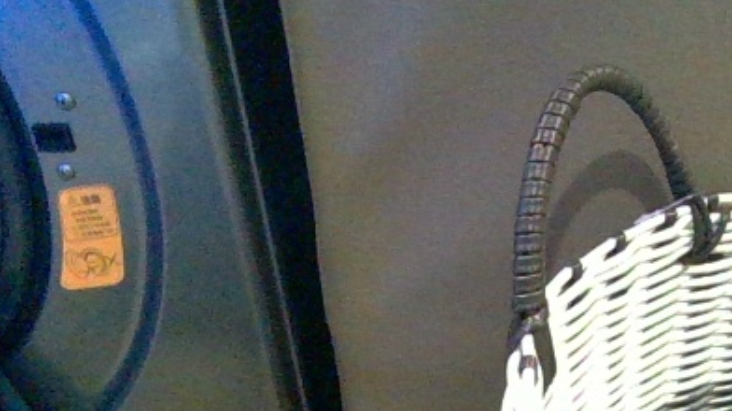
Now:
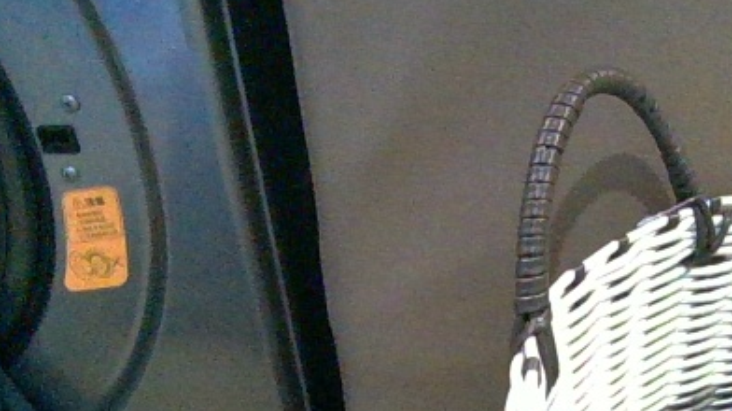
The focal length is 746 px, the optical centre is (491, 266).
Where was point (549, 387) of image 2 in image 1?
[546, 385]
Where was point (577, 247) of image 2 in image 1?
[574, 245]
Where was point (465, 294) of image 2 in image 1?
[463, 292]
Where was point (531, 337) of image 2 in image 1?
[527, 335]
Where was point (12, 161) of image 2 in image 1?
[7, 159]
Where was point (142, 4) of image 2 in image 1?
[137, 2]
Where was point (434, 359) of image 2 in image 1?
[431, 358]
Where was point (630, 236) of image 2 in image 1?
[627, 234]
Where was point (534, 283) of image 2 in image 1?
[531, 280]
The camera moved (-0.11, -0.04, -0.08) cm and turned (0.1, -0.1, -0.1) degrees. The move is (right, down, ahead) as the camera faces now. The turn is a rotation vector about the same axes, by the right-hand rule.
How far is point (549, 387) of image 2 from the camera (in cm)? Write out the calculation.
Same point in image 1: (546, 385)
Lens distortion: small
Without the rotation = (546, 385) rotated by (-0.1, 0.1, 0.1) degrees = (547, 386)
Shift in x = 547 - 549 = -2 px, too small to triangulate
Depth ≈ 27.4 cm
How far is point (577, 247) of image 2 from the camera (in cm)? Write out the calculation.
Same point in image 1: (574, 245)
Lens distortion: small
Without the rotation = (574, 245) rotated by (-0.1, 0.1, 0.1) degrees = (575, 246)
Shift in x = 575 - 577 = -2 px, too small to triangulate
Depth ≈ 42.5 cm
